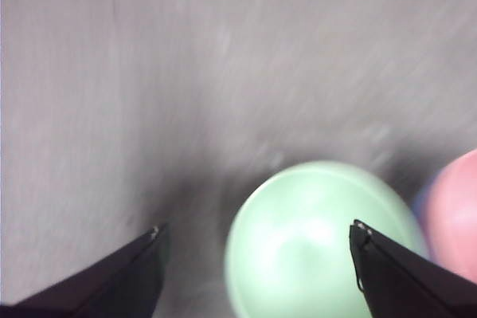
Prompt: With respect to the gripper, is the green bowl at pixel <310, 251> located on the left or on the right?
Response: That's right.

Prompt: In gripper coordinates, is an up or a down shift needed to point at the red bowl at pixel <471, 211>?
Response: Go down.

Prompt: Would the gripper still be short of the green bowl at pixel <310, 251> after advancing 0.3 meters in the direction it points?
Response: Nope.

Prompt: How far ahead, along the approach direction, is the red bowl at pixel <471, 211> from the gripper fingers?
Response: About 172 millimeters along the axis.

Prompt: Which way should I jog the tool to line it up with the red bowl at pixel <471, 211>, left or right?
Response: Hmm, right.

